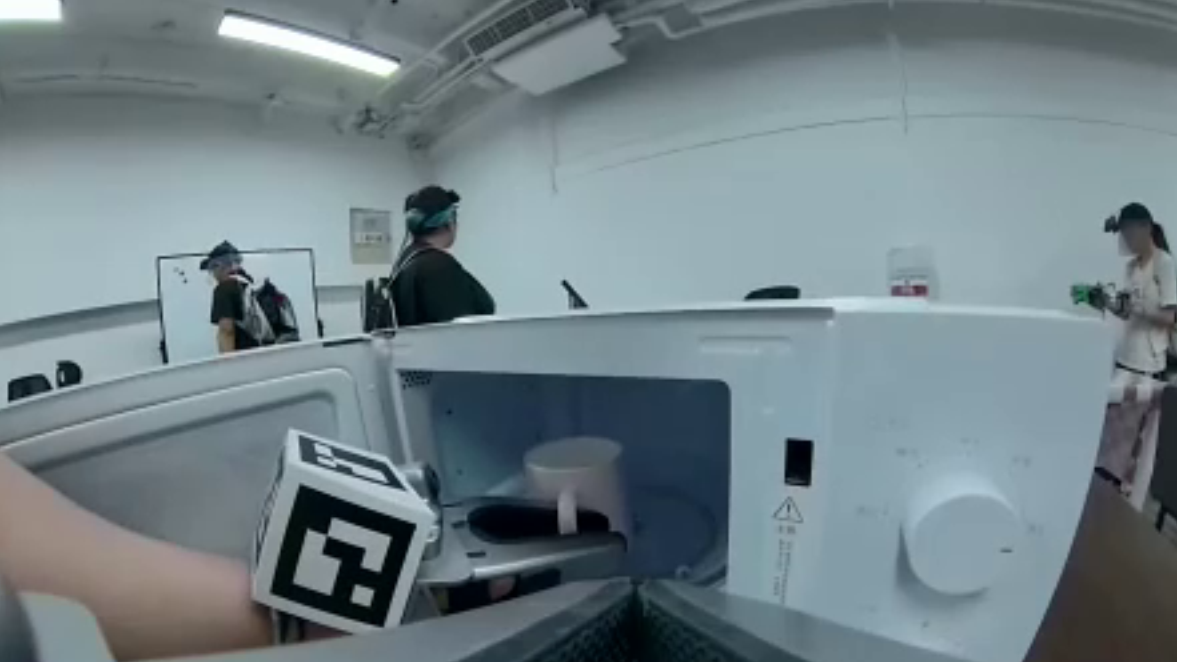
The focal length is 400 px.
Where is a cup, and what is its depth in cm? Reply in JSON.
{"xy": [577, 471], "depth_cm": 27.5}
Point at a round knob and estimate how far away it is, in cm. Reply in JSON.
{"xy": [962, 529], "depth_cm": 10.1}
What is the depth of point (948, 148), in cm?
175.7
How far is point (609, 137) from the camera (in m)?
2.738
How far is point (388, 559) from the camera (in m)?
0.145
